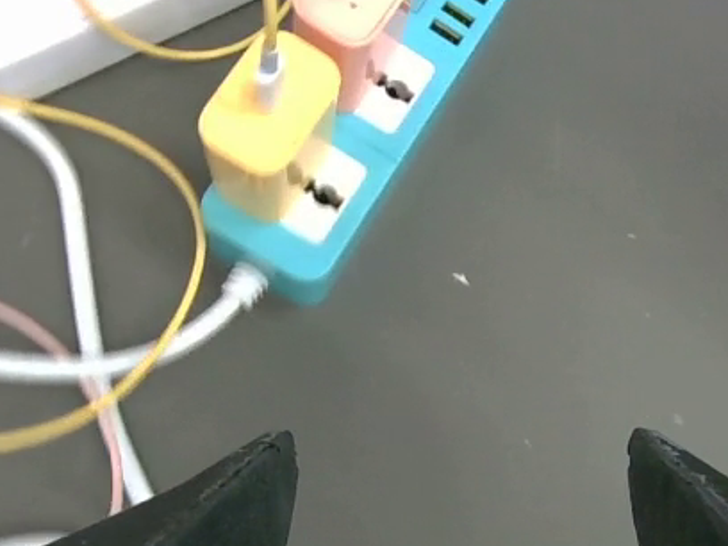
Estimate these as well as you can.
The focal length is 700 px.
- To bring the yellow plug located at 264,152 into line with the stationary gripper, toward which side of the picture should it be moved?
- right
- Moving forward 16 cm, would the gripper's fingertips go farther than the yellow plug located at 264,152? Return a boolean.
- true
